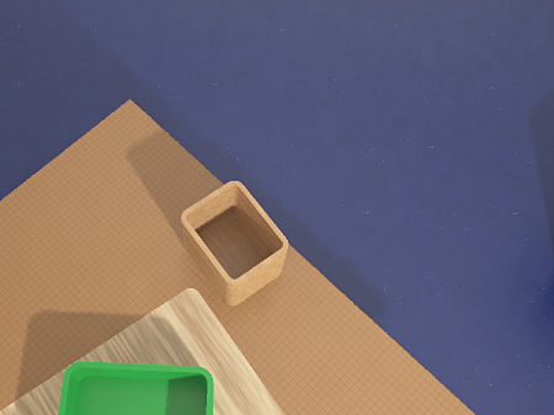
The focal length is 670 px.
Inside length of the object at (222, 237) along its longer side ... 124 millimetres
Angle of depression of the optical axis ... 65 degrees
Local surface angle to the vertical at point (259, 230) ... 1 degree
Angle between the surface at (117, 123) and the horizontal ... 0 degrees
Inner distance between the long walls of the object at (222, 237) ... 95 millimetres
